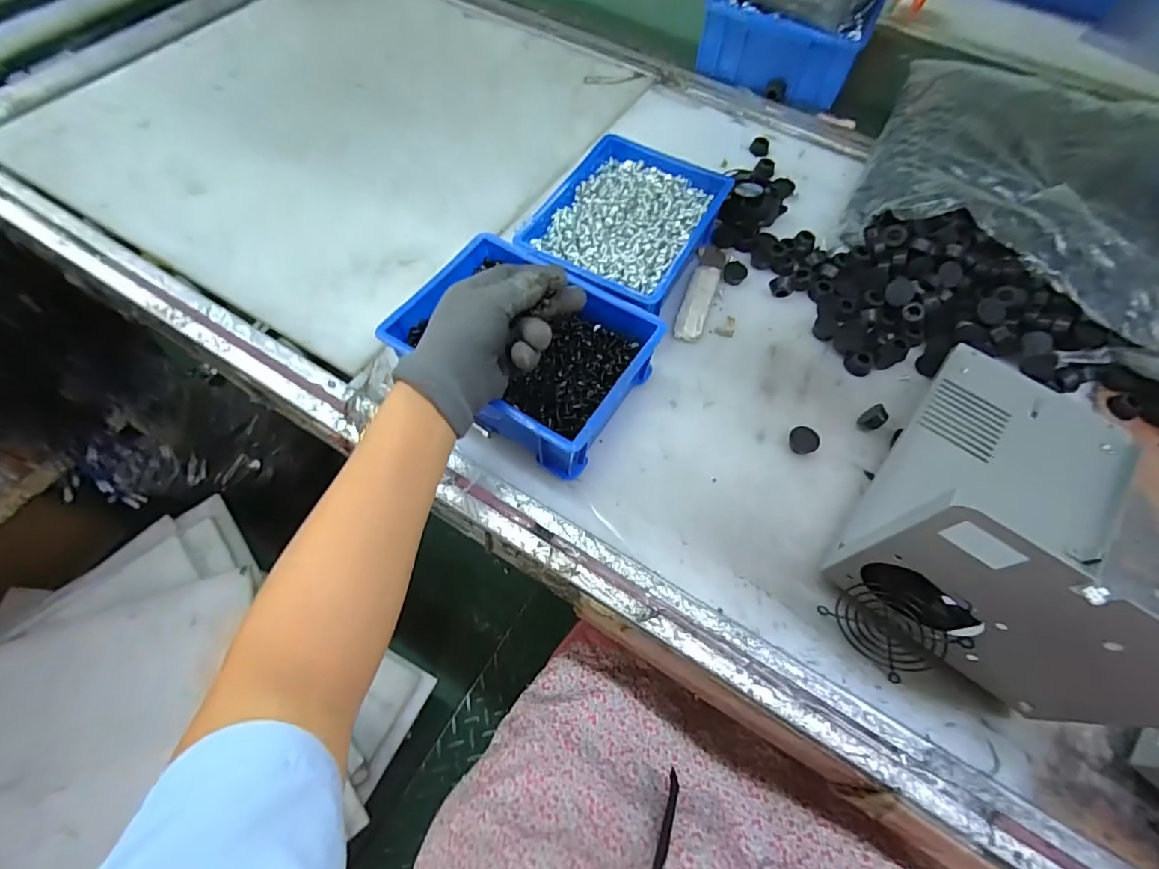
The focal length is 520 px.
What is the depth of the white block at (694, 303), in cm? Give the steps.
Endpoints: (709, 265), (684, 341)
Actual span: about 7.9 cm
Span in pixels = sqrt((709 - 684)^2 + (341 - 265)^2) = 80 px
Depth = focal length * actual span / span in pixels = 520 * 7.9 / 80 = 51.4 cm
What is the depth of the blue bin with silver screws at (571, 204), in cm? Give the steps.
Endpoints: (562, 182), (698, 250)
Actual span: about 15.3 cm
Span in pixels = sqrt((698 - 562)^2 + (250 - 182)^2) = 152 px
Depth = focal length * actual span / span in pixels = 520 * 15.3 / 152 = 52.3 cm
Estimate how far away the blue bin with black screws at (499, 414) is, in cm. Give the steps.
Endpoints: (384, 320), (587, 463)
Actual span: about 21.2 cm
Span in pixels = sqrt((587 - 384)^2 + (463 - 320)^2) = 248 px
Depth = focal length * actual span / span in pixels = 520 * 21.2 / 248 = 44.5 cm
